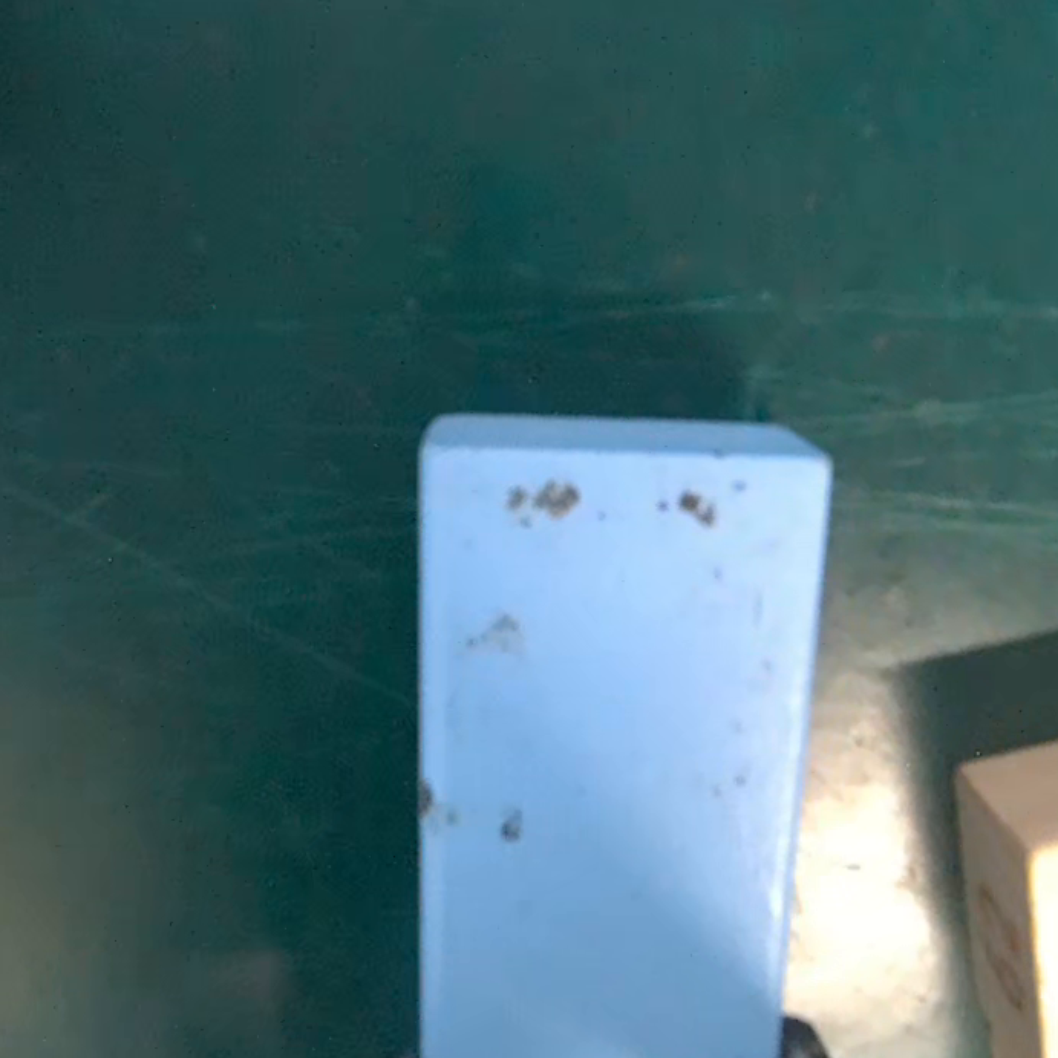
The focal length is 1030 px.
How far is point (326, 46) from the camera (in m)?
0.078
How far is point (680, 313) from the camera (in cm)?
8.4
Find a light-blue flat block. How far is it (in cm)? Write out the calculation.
Position in the image: (617, 783)
Edge pixels: (418, 815), (800, 815)
Span in the image = 800 - 418 = 382 px
True span: about 2.9 cm
Depth = focal length * true span / span in the image = 1030 * 2.9 / 382 = 7.8 cm
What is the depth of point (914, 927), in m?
0.098
